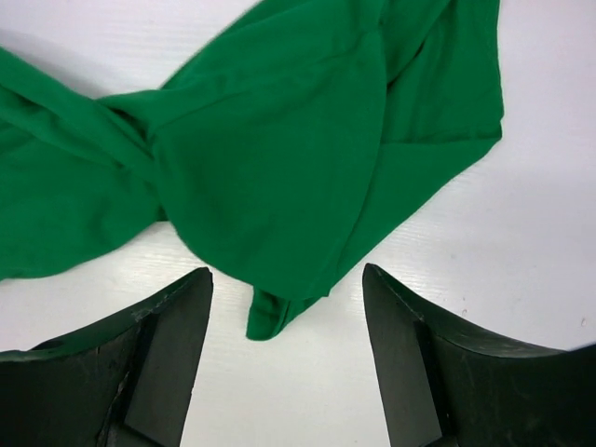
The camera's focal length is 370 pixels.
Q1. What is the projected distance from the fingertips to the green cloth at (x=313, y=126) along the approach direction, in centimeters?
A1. 12.6 cm

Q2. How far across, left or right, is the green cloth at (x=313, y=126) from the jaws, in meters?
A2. 0.015 m right

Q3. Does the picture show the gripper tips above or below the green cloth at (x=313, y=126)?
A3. below

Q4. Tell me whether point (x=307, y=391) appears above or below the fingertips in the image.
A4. below

